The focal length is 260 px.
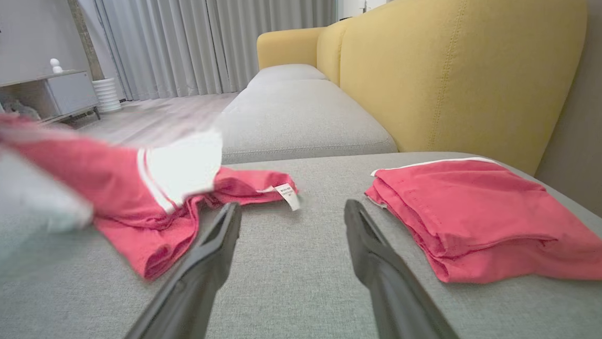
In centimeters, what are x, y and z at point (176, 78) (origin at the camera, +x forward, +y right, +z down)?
(338.8, -162.6, -118.6)

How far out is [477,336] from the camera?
169mm

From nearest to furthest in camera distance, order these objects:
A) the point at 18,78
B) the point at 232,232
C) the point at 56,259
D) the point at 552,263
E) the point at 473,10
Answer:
the point at 232,232 → the point at 552,263 → the point at 56,259 → the point at 473,10 → the point at 18,78

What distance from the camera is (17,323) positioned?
0.179 metres

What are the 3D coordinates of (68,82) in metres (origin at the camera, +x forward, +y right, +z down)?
(2.198, -2.060, -0.774)

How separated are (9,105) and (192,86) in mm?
1881

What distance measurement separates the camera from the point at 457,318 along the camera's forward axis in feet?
0.593

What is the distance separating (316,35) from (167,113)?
1.644 metres

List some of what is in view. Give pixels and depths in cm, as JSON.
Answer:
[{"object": "garment", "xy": [126, 188], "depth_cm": 27.6}, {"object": "yellow backrest", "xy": [451, 68], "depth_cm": 52.5}]

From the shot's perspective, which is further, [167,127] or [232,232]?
[167,127]

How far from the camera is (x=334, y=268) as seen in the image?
222mm

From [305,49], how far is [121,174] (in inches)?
100.30

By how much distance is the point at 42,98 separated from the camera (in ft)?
6.661

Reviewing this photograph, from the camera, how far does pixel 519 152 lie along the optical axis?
23.13 inches

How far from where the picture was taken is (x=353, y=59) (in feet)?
3.937

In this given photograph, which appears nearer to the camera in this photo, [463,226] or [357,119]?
[463,226]

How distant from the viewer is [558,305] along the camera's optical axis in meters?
0.189

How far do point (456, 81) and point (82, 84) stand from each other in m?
3.052
